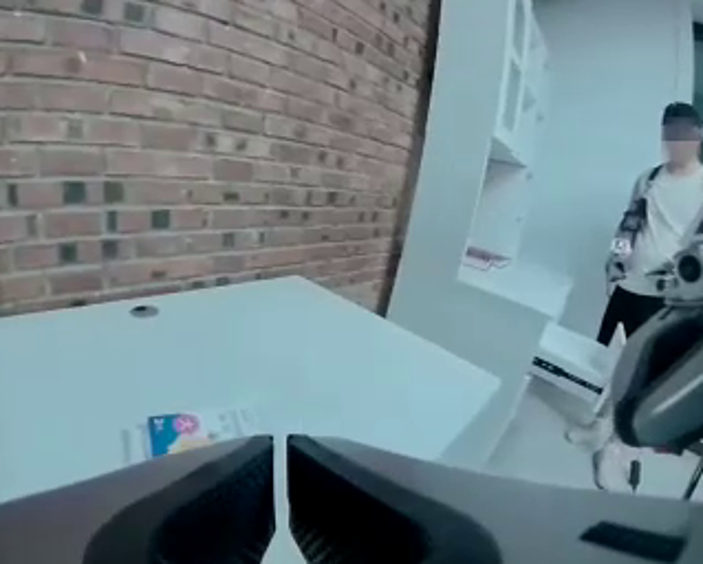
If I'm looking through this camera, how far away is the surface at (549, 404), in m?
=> 1.85 m or so.
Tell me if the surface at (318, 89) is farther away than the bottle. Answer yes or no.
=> The camera can't see the bottle from here.
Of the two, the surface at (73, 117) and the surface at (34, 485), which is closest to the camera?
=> The nearer one is the surface at (34, 485).
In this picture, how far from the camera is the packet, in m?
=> About 0.33 m from the camera.
